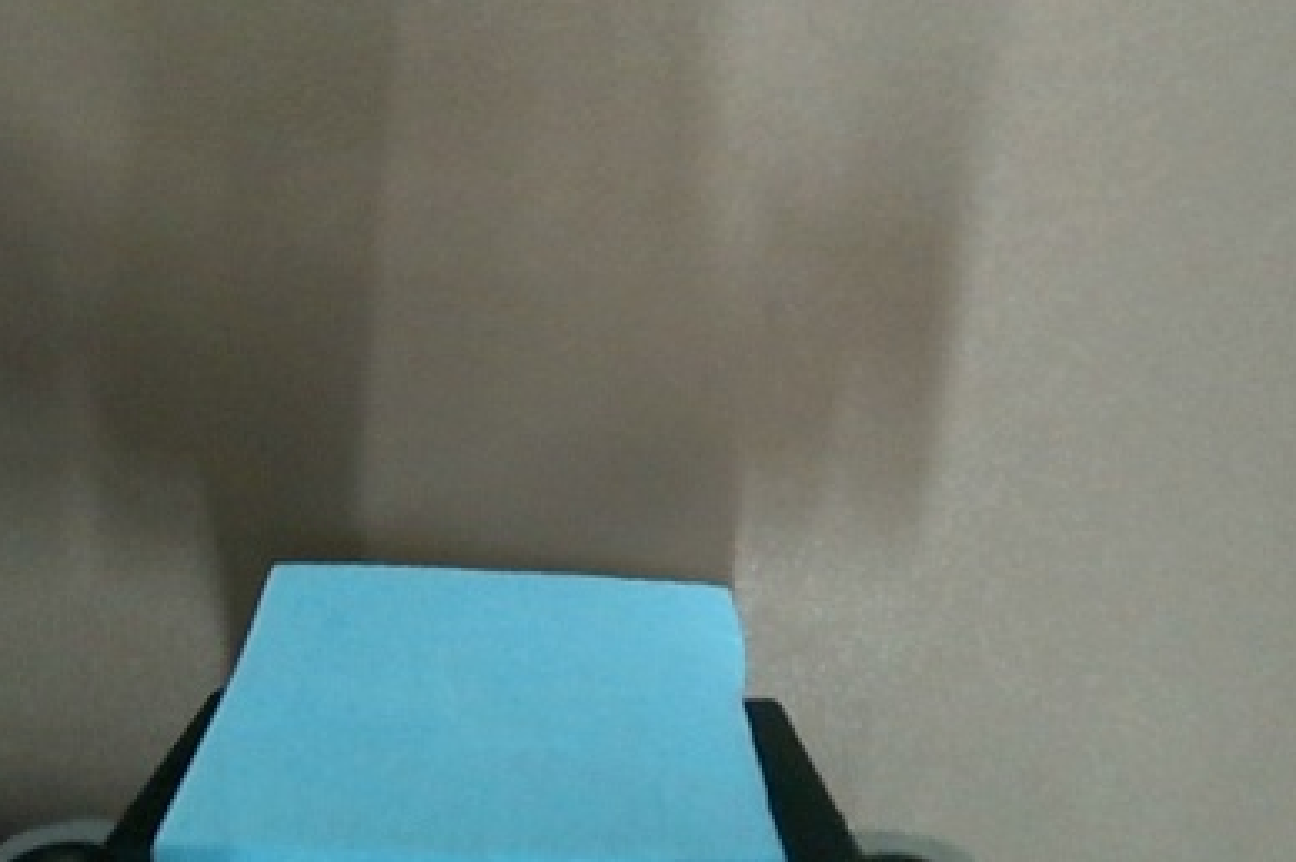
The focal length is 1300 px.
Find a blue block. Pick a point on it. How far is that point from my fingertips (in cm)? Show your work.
Where the fingertips would meet: pixel (497, 804), depth ≈ 16.4 cm
Blue block: pixel (469, 853), depth ≈ 11.5 cm
Ahead = object depth − fingertip depth = 11.5 − 16.4 = -4.9 cm
Right of the fingertips ≈ 0.1 cm
Down from the fingertips ≈ -1.4 cm
Straight-line distance = √(ahead² + right² + down²) = √((-4.9)² + 0.1² + (-1.4)²) = 5.1 cm
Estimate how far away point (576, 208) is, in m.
0.161
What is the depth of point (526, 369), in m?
0.166
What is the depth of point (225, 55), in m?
0.157
